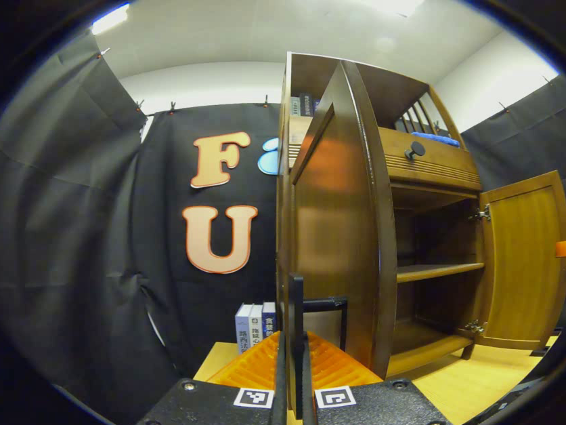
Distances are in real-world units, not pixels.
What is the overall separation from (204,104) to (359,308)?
1384mm

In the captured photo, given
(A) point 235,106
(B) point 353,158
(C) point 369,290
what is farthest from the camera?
(A) point 235,106

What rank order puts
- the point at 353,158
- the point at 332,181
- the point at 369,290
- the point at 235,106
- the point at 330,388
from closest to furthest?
the point at 330,388, the point at 369,290, the point at 353,158, the point at 332,181, the point at 235,106

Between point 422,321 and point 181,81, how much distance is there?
2.40m

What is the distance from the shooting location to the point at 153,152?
935mm

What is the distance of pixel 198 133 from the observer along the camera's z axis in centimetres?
96.7

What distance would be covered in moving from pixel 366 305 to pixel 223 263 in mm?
751

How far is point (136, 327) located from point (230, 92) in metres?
1.62

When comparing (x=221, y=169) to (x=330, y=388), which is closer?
(x=330, y=388)

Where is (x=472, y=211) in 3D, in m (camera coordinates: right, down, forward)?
(0.542, -0.015, 0.445)

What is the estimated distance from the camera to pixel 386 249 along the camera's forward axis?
136 millimetres

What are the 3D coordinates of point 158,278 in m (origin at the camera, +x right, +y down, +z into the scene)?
(-0.554, 0.320, 0.803)

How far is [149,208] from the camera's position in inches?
33.84

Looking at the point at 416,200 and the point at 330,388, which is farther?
the point at 416,200

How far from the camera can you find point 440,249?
590 millimetres

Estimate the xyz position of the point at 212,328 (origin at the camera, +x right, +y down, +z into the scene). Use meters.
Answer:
(-0.313, 0.561, 0.779)

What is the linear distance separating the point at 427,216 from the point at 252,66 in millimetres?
1778

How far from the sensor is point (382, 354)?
0.11 m

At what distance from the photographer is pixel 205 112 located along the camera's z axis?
1012mm

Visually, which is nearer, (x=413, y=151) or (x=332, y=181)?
(x=332, y=181)

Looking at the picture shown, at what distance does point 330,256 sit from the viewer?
21.6cm

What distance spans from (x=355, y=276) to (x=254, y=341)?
0.44m

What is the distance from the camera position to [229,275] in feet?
2.67
